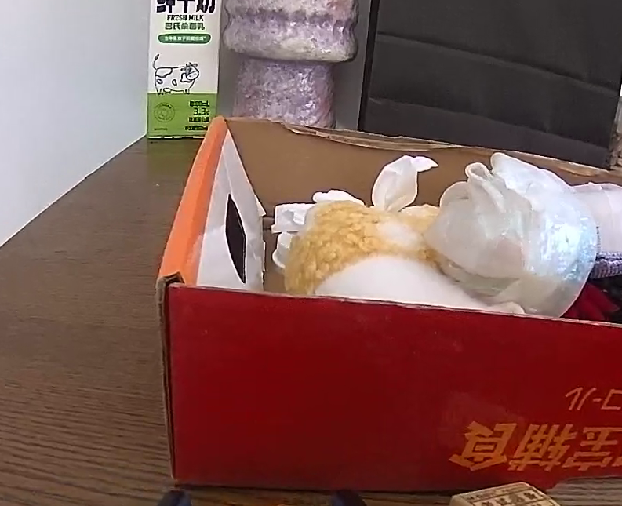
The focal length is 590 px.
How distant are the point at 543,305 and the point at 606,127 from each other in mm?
432

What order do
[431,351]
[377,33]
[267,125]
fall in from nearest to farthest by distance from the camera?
1. [431,351]
2. [267,125]
3. [377,33]

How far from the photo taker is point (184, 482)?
0.554ft

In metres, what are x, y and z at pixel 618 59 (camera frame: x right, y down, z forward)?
(0.306, -0.206, 0.509)

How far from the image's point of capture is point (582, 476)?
0.18 meters

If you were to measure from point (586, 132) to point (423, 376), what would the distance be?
0.49 meters

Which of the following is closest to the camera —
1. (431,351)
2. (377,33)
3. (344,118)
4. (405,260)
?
(431,351)

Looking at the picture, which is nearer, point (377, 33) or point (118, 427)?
point (118, 427)

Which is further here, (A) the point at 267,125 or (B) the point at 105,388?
(A) the point at 267,125

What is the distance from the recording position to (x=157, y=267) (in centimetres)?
31.4

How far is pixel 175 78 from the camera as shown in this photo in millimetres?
572

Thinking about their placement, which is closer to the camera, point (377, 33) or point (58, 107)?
point (377, 33)

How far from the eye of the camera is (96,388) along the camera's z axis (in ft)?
0.69

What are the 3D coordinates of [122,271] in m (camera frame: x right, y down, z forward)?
(-0.101, 0.008, 0.304)

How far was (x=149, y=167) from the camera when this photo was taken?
19.43 inches

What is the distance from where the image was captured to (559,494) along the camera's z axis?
18.2cm

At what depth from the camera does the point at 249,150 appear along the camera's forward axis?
35.4cm

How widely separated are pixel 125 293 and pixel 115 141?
473 millimetres

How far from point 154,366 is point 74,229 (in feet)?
0.55

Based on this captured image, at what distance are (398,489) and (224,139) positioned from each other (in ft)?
0.69

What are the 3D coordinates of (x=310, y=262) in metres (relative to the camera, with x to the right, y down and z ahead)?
(0.000, 0.004, 0.231)

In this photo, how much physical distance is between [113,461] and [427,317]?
0.11 m

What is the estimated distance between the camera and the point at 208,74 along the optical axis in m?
0.58
